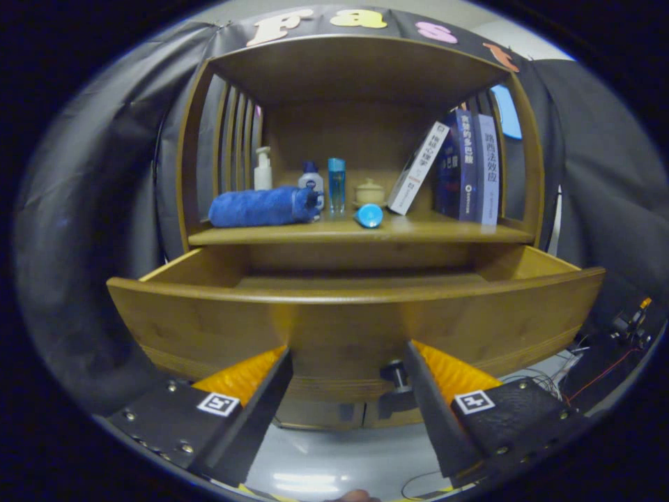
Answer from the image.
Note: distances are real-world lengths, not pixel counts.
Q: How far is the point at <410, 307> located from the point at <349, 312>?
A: 3.7 centimetres
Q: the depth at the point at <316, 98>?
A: 48.2 centimetres
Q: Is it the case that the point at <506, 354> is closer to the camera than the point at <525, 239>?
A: yes
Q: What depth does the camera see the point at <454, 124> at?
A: 34.4 centimetres
